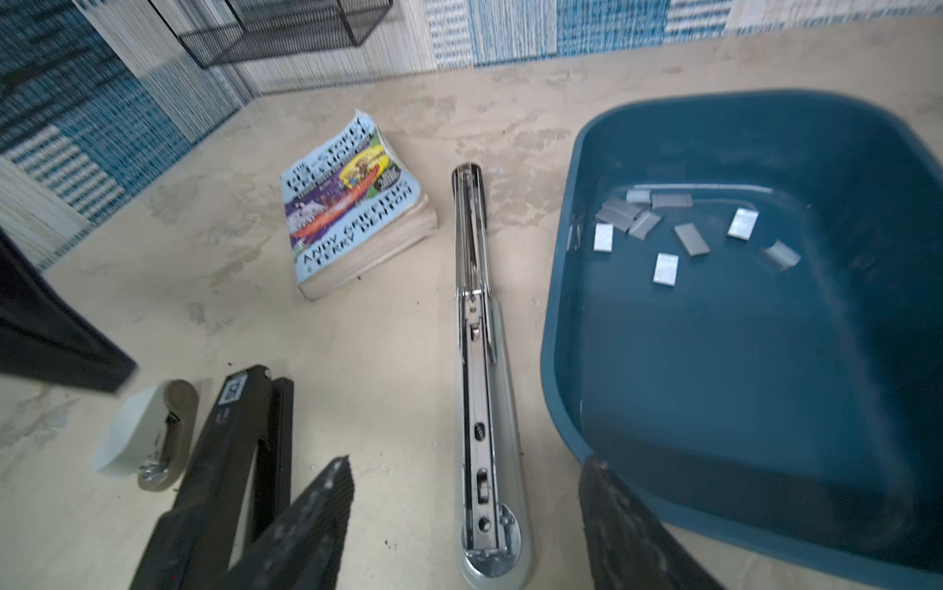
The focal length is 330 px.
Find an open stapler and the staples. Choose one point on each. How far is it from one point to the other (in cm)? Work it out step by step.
Open stapler: at (479, 408), depth ≈ 17.5 cm
Staples: at (691, 239), depth ≈ 23.0 cm
Difference across the image ≈ 17.5 cm
Depth difference = 23.0 − 17.5 = 5.5 cm
Total distance = √(difference across the image² + depth difference²) = √(17.5² + 5.5²) = 18.3 cm
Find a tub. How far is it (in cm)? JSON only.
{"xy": [715, 408], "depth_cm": 17.2}
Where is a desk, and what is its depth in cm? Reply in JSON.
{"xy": [357, 332], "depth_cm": 25.7}
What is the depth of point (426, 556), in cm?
16.6
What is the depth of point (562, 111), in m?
0.380
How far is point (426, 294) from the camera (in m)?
0.265
